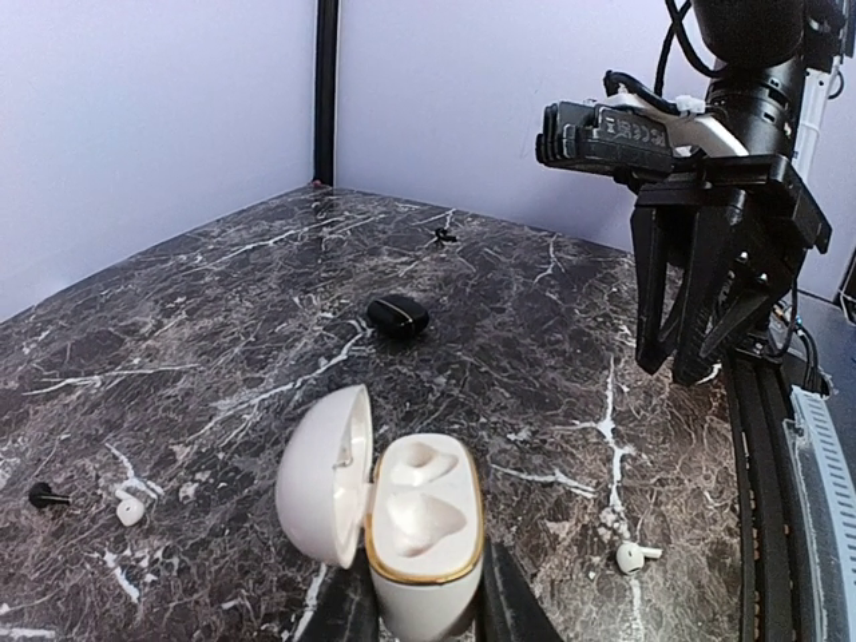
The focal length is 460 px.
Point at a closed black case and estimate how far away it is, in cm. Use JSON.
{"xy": [397, 314], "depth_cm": 39.8}
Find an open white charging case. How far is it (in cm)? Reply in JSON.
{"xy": [424, 526], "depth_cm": 7.9}
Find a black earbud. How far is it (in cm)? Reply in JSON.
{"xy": [47, 496], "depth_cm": 20.8}
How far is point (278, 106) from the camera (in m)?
0.74
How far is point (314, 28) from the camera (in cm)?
74.1
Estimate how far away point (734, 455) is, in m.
0.29
